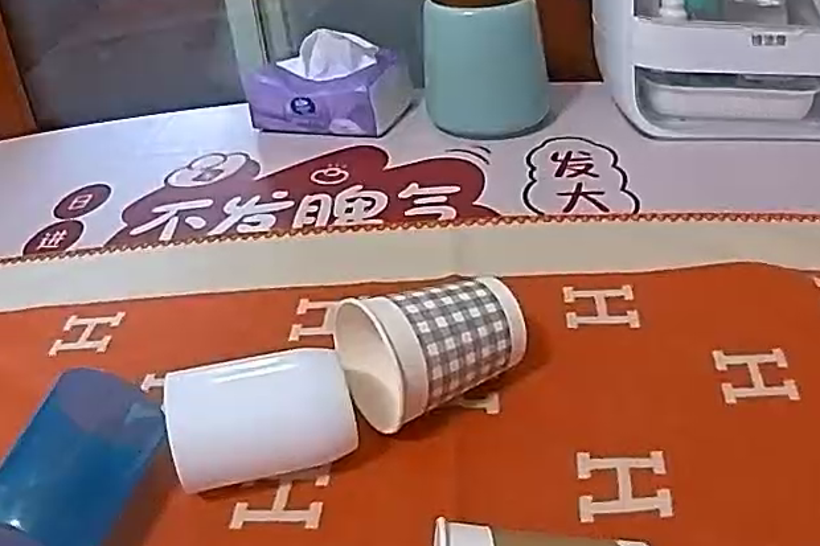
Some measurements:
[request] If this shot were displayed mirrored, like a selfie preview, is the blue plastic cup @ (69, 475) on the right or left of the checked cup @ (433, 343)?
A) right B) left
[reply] A) right
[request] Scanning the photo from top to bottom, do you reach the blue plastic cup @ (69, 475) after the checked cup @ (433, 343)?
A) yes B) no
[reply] A) yes
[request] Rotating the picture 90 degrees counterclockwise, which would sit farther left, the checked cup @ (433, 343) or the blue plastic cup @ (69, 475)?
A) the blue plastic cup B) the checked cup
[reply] B) the checked cup
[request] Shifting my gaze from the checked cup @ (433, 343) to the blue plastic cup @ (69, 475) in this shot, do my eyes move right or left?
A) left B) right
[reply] A) left
